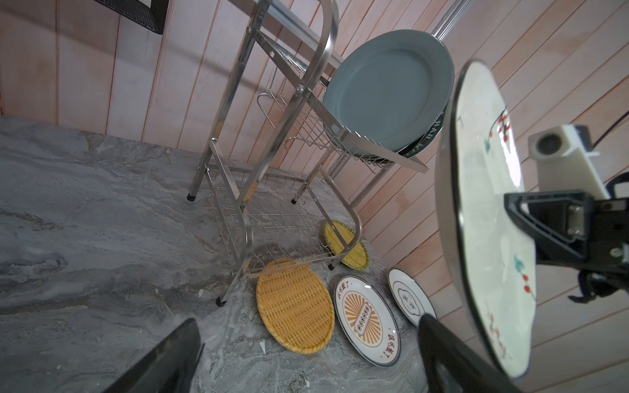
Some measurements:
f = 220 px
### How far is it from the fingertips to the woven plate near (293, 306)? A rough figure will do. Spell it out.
Thirty-seven centimetres

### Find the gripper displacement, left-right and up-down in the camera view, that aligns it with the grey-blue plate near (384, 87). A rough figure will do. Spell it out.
Fifteen centimetres right / eight centimetres up

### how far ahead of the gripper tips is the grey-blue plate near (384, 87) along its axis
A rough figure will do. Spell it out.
Forty centimetres

